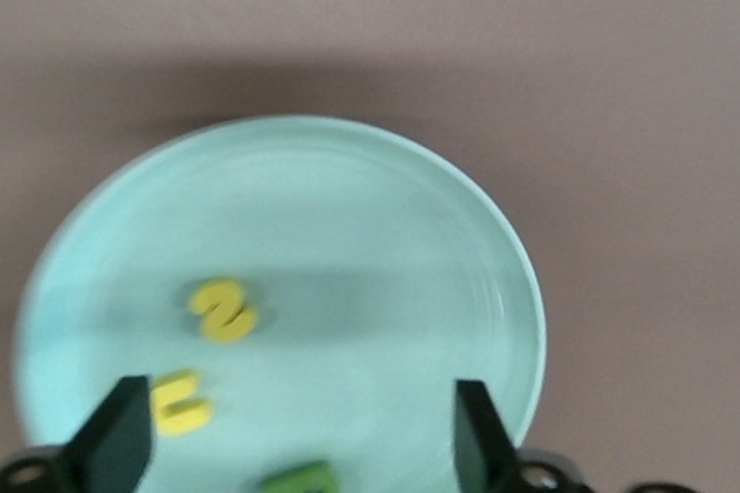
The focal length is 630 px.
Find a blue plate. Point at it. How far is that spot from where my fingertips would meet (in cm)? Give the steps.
Where the fingertips would meet: at (308, 405), depth ≈ 16.4 cm
Blue plate: at (383, 271), depth ≈ 26.5 cm
Ahead = object depth − fingertip depth = 26.5 − 16.4 = 10.1 cm
Right of the fingertips ≈ 2.5 cm
Down from the fingertips ≈ -1.9 cm
Straight-line distance = √(ahead² + right² + down²) = √(10.1² + 2.5² + (-1.9)²) = 10.6 cm
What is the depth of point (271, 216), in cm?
25.4
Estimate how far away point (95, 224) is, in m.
0.226
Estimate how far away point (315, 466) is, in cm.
27.8
